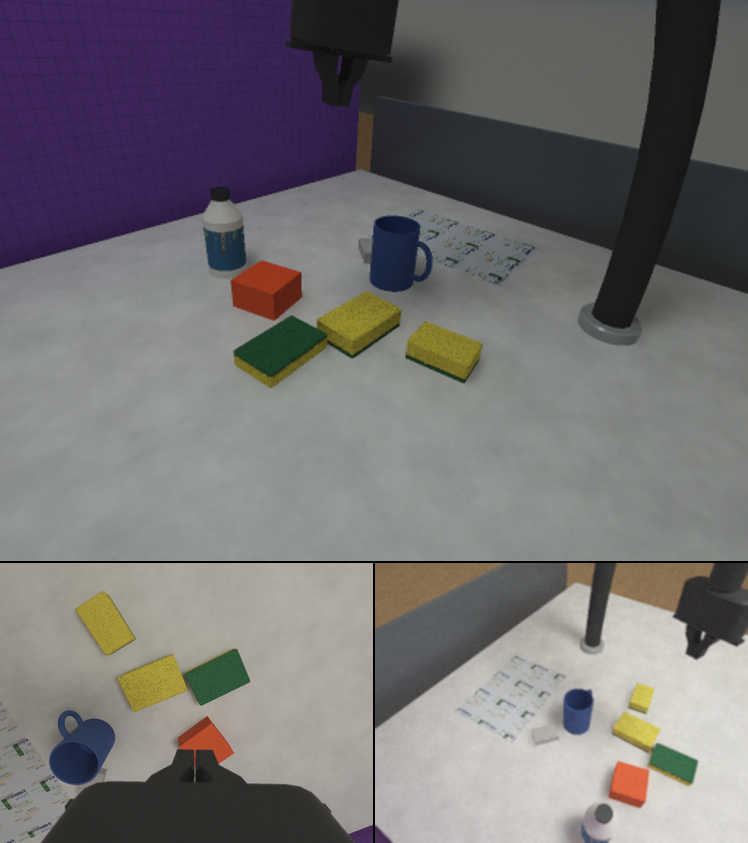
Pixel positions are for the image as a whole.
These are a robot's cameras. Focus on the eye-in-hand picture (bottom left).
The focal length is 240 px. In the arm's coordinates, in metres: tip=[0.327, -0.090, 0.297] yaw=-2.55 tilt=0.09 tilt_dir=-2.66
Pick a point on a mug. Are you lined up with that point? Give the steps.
Mug: at (78, 756)
Spot straight below the gripper: (178, 686)
Gap right in the image ≈ -0.187 m
Gap up in the image ≈ -0.133 m
Image right, in the arm's axes = (cos(yaw), sin(yaw)) = (cos(-2.55), sin(-2.55)) = (-0.830, -0.558)
Image up, in the arm's axes = (-sin(yaw), cos(yaw)) = (0.558, -0.830)
Move = gap right × image right + gap up × image up = -0.187 × (-0.830, -0.558) + (-0.133) × (0.558, -0.830) = (0.081, 0.215) m
Goal = tip + move = (0.327, -0.090) + (0.081, 0.215) = (0.408, 0.125) m
Distance to move = √(0.081² + 0.215²) = 0.230 m
Lined up (within 0.02 m)? 0.230 ≥ 0.02, so no
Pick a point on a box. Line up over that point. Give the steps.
Box: at (206, 740)
Spot straight below the gripper: (178, 686)
Gap right in the image ≈ 0.049 m
Gap up in the image ≈ -0.097 m
Image right, in the arm's axes = (cos(yaw), sin(yaw)) = (cos(-2.55), sin(-2.55)) = (-0.830, -0.558)
Image up, in the arm's axes = (-sin(yaw), cos(yaw)) = (0.558, -0.830)
Move = gap right × image right + gap up × image up = 0.049 × (-0.830, -0.558) + (-0.097) × (0.558, -0.830) = (-0.095, 0.053) m
Goal = tip + move = (0.327, -0.090) + (-0.095, 0.053) = (0.232, -0.037) m
Distance to move = √((-0.095)² + 0.053²) = 0.109 m
Lined up already (within 0.02 m)? 0.109 ≥ 0.02, so no
